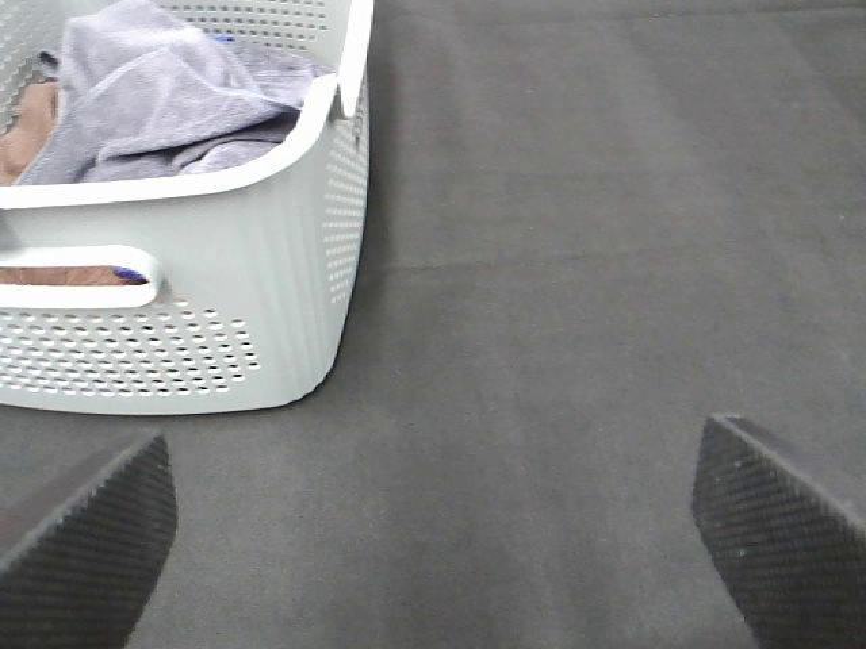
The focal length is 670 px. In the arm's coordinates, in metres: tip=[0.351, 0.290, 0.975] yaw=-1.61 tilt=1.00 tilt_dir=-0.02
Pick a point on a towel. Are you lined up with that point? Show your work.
Towel: pixel (156, 95)
Going straight down, the gripper lands: below the image
Gap right in the image ≈ -0.180 m
Gap up in the image ≈ 0.320 m
Image right, in the arm's axes = (cos(yaw), sin(yaw)) = (cos(-1.61), sin(-1.61)) = (-0.039, -0.999)
Image up, in the arm's axes = (-sin(yaw), cos(yaw)) = (0.999, -0.039)
Move = gap right × image right + gap up × image up = -0.180 × (-0.039, -0.999) + 0.320 × (0.999, -0.039) = (0.327, 0.167) m
Goal = tip + move = (0.351, 0.290) + (0.327, 0.167) = (0.678, 0.457) m
Length of the move = √(0.327² + 0.167²) = 0.367 m
Lined up (within 0.02 m)? 0.367 ≥ 0.02, so no
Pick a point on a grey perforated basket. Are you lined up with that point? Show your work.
Grey perforated basket: pixel (259, 271)
Going straight down, the gripper lands: below the image
Gap right in the image ≈ -0.076 m
Gap up in the image ≈ 0.138 m
Image right, in the arm's axes = (cos(yaw), sin(yaw)) = (cos(-1.61), sin(-1.61)) = (-0.039, -0.999)
Image up, in the arm's axes = (-sin(yaw), cos(yaw)) = (0.999, -0.039)
Move = gap right × image right + gap up × image up = -0.076 × (-0.039, -0.999) + 0.138 × (0.999, -0.039) = (0.141, 0.071) m
Goal = tip + move = (0.351, 0.290) + (0.141, 0.071) = (0.492, 0.361) m
Length of the move = √(0.141² + 0.071²) = 0.158 m
Lined up (within 0.02 m)? 0.158 ≥ 0.02, so no
